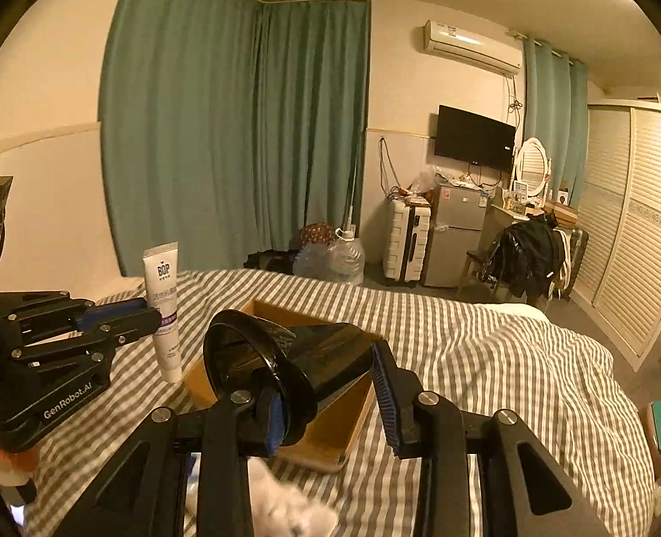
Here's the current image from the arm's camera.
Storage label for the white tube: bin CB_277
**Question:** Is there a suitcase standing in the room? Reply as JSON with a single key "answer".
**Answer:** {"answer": "yes"}

**Question:** Tell me how far into the scene the box at (x=330, y=438) sits, measured from the camera. Answer in a sentence.
**Answer:** The box at (x=330, y=438) sits 12.6 inches from the camera.

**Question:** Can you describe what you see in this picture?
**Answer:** Black gripper jaws hold a black flared object over an open cardboard box on a checkered bed, with a white tube nearby and a bedroom with curtains, a fridge, a TV and a wardrobe behind.

**Question:** Judging by depth only, is the black funnel-shaped hair-dryer nozzle at (x=291, y=368) nearer to the viewer than the bed at (x=489, y=359)?
**Answer:** Yes.

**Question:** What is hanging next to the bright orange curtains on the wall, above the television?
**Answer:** An air conditioner; the curtains are teal.

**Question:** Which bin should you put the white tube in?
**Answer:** Bin CB_277

